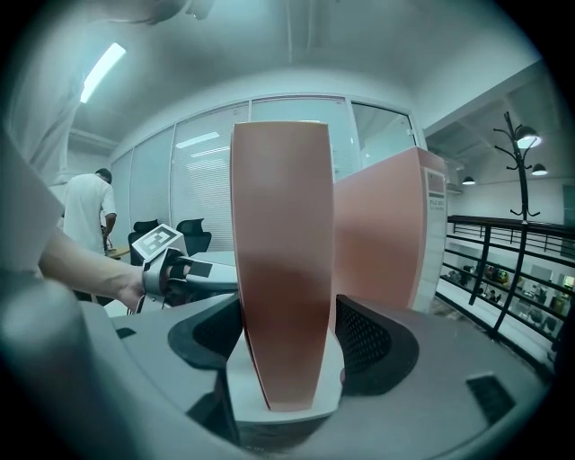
<question>Which of these two is further from the camera: the surface at 172,156, the surface at 270,298? Answer in JSON.</question>
<answer>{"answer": "surface at 172,156"}</answer>
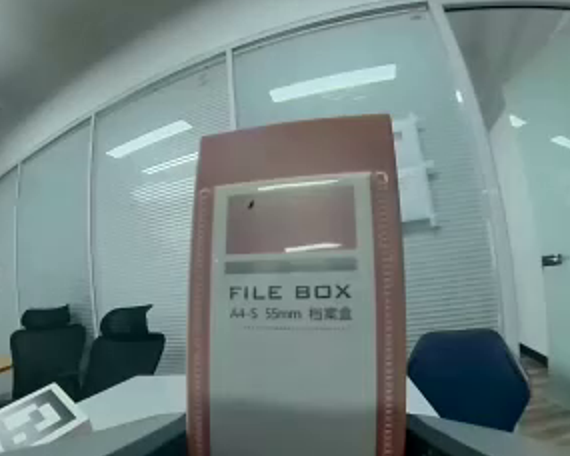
<question>Which of these two is further from the camera: the surface at 381,447, the surface at 37,97? Answer in JSON.</question>
<answer>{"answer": "surface at 37,97"}</answer>
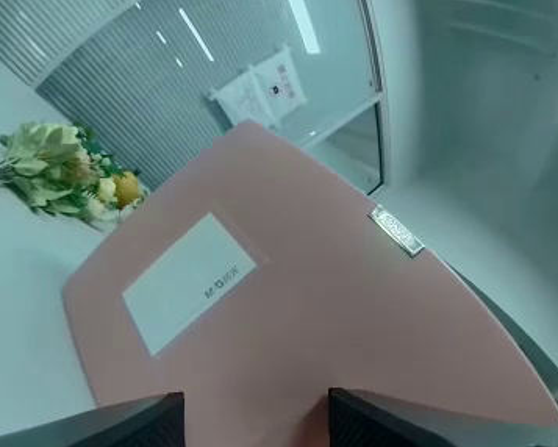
<question>Which of these two is further from the camera: the surface at 364,113, the surface at 277,61? Answer in JSON.</question>
<answer>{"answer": "surface at 364,113"}</answer>
